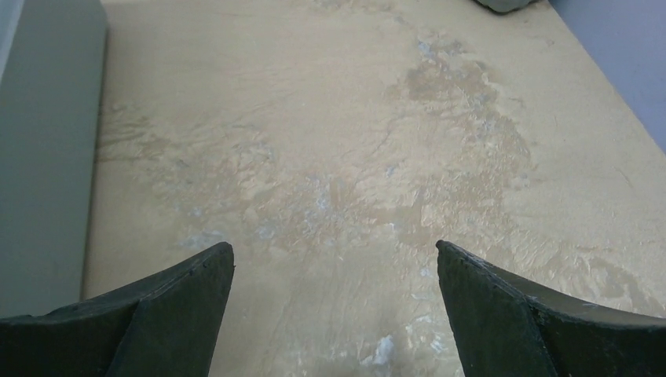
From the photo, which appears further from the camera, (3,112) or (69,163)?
(69,163)

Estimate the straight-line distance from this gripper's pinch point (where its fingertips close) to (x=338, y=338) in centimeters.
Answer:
6.8

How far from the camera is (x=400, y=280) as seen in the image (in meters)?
0.21

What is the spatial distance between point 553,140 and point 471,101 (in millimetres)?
69

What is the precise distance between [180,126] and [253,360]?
0.579 feet

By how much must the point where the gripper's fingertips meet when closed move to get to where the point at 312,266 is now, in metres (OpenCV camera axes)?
(-0.014, 0.019, 0.060)

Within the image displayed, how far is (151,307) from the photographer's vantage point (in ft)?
0.27

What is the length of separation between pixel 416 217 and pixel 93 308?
0.611 feet

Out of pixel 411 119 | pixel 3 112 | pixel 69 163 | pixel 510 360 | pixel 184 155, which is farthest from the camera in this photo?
pixel 411 119

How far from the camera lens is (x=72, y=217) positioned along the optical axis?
0.19 metres

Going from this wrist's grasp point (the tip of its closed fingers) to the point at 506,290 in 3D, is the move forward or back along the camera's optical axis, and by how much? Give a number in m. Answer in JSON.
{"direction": "back", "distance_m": 0.059}

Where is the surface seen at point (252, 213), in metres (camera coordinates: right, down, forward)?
(-0.057, 0.013, 0.224)

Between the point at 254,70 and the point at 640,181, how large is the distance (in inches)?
12.29

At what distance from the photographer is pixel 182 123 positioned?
25.9 centimetres

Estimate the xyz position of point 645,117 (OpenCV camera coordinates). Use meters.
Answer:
(0.257, -0.064, 0.283)

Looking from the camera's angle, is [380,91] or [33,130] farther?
[380,91]

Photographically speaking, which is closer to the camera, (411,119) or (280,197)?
(280,197)

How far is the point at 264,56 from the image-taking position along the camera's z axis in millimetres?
298

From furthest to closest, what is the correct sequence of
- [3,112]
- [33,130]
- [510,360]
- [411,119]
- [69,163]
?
[411,119], [69,163], [33,130], [3,112], [510,360]

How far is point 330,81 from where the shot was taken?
286 mm

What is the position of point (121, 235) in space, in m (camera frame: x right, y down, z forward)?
(-0.138, 0.026, 0.213)

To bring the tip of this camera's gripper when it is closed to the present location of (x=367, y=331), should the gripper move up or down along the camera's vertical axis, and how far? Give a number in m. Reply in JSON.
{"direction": "down", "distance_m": 0.051}

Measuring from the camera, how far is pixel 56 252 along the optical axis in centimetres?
16.4

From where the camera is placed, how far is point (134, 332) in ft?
0.25

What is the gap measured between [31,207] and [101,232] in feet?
0.24

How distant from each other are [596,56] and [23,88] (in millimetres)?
429

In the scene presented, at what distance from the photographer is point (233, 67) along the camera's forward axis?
29.0cm
